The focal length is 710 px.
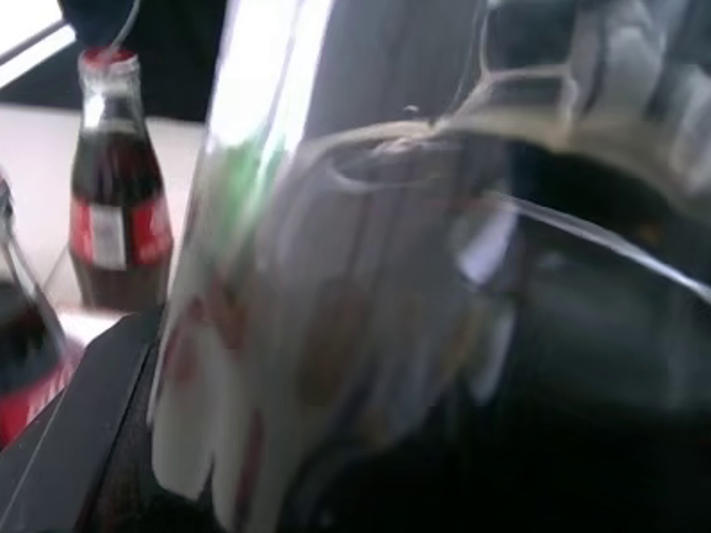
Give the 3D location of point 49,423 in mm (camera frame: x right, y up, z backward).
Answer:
(-30, -15, -67)

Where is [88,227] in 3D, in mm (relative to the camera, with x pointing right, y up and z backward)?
(-139, 20, -362)

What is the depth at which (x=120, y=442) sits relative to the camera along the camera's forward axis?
65 millimetres

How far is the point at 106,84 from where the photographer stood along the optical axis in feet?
1.105

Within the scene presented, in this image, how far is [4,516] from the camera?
5.9 centimetres

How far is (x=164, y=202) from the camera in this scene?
15.03 inches

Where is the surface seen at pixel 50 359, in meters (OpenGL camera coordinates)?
(-0.109, -0.033, -0.248)

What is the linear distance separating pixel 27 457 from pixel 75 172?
12.68 inches

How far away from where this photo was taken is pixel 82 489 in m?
0.061

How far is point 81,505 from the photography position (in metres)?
0.059

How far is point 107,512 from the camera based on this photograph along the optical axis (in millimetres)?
61

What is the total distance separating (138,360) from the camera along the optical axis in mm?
72

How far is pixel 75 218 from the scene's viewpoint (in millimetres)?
367
